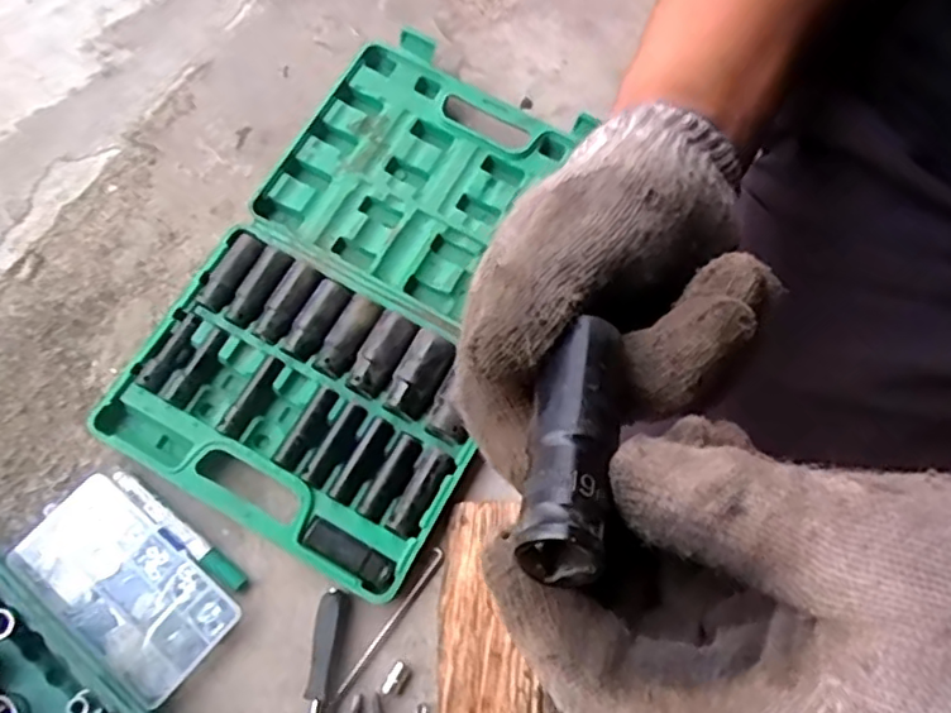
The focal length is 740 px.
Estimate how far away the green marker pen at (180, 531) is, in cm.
62.2
